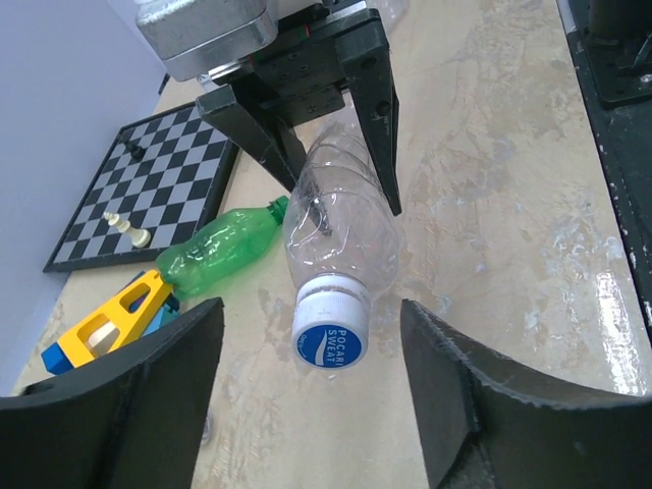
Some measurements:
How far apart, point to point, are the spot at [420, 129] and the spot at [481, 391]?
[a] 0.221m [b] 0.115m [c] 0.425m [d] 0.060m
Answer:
c
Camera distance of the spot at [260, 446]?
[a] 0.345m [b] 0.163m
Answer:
a
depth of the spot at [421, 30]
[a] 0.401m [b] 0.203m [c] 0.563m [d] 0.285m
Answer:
c
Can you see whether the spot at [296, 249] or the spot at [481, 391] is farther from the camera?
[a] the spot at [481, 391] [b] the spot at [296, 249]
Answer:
b
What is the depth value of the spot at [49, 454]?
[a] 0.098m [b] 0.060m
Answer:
b
